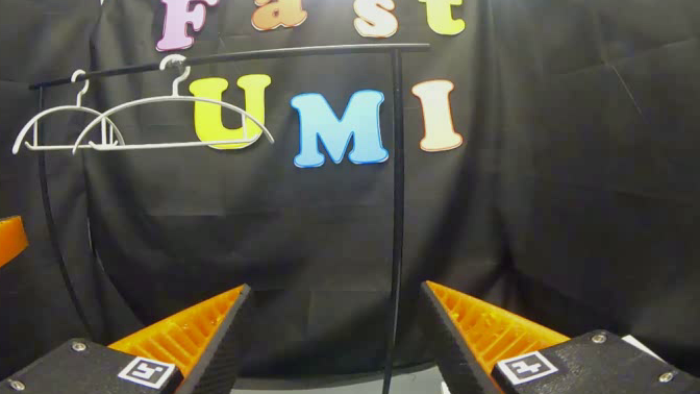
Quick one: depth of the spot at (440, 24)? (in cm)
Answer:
112.8 centimetres
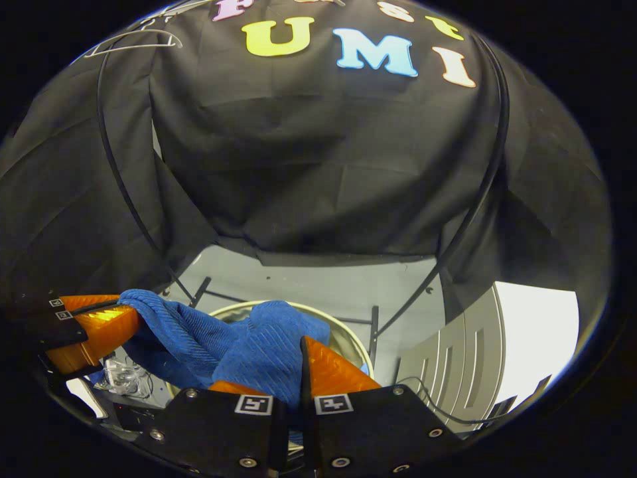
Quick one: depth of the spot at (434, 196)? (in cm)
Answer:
82.7 centimetres
